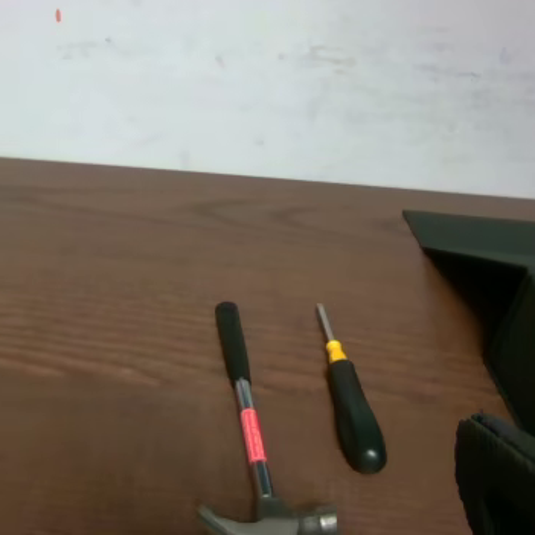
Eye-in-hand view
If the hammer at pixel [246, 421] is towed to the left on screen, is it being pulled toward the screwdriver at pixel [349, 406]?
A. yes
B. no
B
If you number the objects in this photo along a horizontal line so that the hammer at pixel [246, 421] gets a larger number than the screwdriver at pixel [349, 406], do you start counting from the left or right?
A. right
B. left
A
